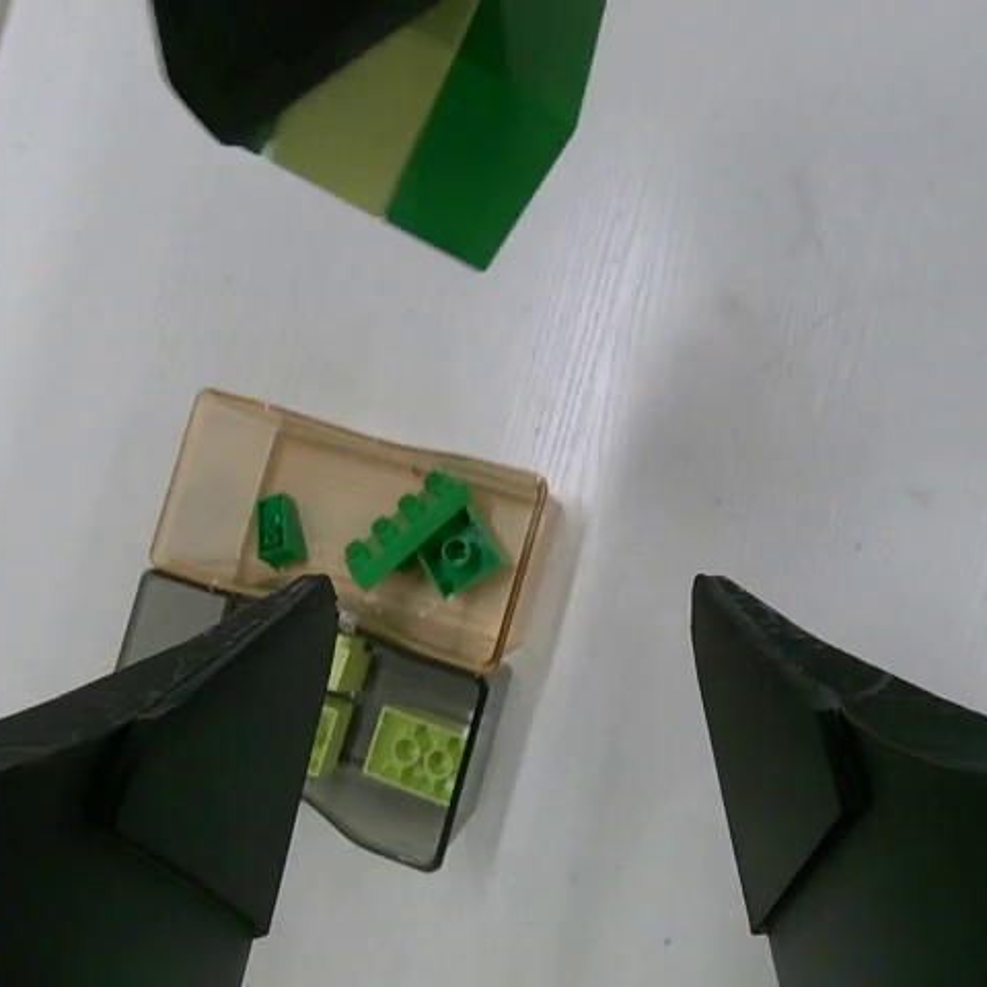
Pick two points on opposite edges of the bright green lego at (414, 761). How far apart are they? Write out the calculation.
True size ≈ 3.5 cm
Edge pixels: (405, 790), (430, 714)
Size in pixels = √((430 - 405)² + (790 - 714)²) = 80 px
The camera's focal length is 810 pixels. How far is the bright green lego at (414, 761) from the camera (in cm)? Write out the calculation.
Distance = focal length · true size / size in pixels = 810 · 3.5 / 80 = 35.4 cm
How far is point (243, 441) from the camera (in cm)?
38.0
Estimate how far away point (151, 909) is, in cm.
8.1
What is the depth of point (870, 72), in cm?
37.2
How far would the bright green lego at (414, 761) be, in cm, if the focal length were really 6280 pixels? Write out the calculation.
Distance = focal length · true size / size in pixels = 6280 · 3.5 / 80 = 274.8 cm
